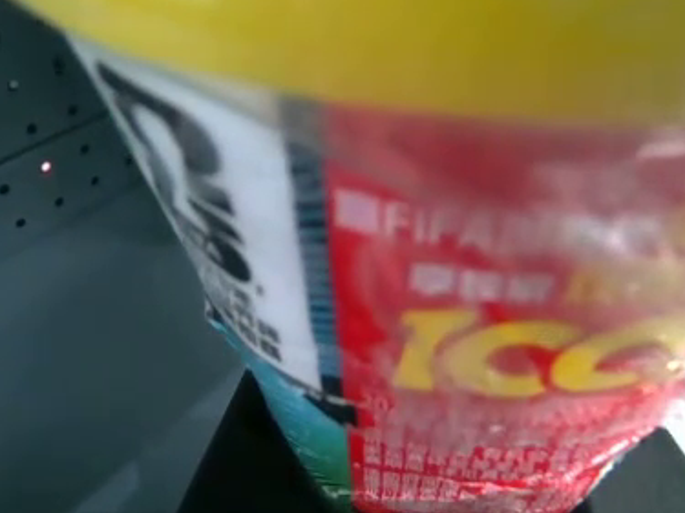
<question>How far from the spot at pixel (x=200, y=358) is the spot at pixel (x=200, y=307) in mm? Tell me briefly.</question>
<answer>Just about 34 millimeters.</answer>
<question>Determine the distance from the spot at pixel (x=83, y=88) to the spot at pixel (x=73, y=444). Use mm. Tell me briefly.</question>
<answer>Approximately 190 millimeters.</answer>
<question>At what distance from the camera does the spot at pixel (x=119, y=358) appear in mm? Tell me briefly.</question>
<answer>Looks like 308 millimeters.</answer>
<question>As seen in the photo, which lies farther from the camera: the spot at pixel (x=6, y=22) or the spot at pixel (x=83, y=88)? Answer in a sentence.</question>
<answer>The spot at pixel (x=83, y=88) is more distant.</answer>
<question>How much distance separates the camera from the spot at pixel (x=73, y=444) in mm? Answer in a sentence.</question>
<answer>I'd say 275 millimeters.</answer>
<question>Which of these is closer to the viewer: the spot at pixel (x=75, y=440) or the spot at pixel (x=200, y=307)? Answer in a sentence.</question>
<answer>That's the spot at pixel (x=75, y=440).</answer>
<question>How far is the spot at pixel (x=75, y=440) from the spot at pixel (x=6, y=22) in mm? Tell me briefly.</question>
<answer>Somewhere around 198 millimeters.</answer>
